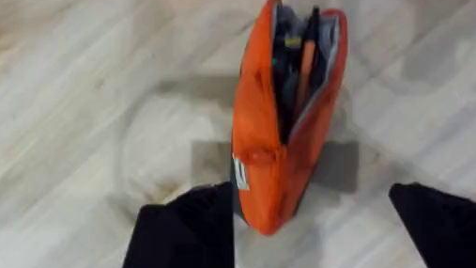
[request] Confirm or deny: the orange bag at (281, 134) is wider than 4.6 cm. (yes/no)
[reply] yes
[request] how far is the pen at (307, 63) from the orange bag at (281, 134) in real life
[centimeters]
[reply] Looks like 8.8 cm.
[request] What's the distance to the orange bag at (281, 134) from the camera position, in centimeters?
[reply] It's about 29.8 cm away.
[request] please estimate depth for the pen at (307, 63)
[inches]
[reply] That's 13.2 in.
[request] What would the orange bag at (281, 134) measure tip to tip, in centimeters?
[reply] About 22.5 cm.
